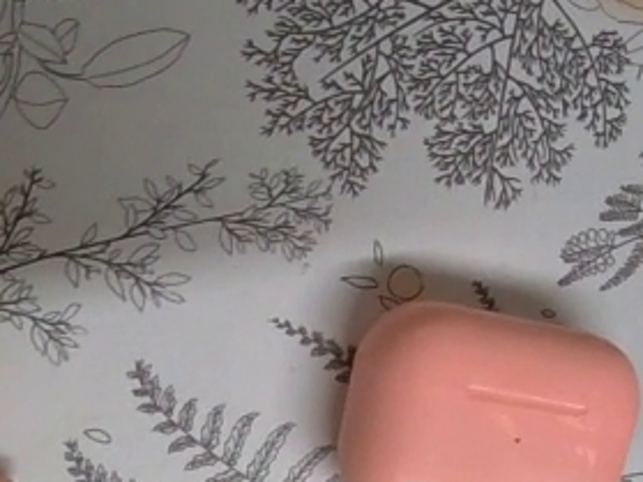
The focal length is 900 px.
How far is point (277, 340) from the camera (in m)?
0.178
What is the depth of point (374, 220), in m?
0.178
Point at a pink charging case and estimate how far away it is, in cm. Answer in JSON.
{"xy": [489, 423], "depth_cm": 16.7}
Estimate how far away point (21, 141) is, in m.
0.161
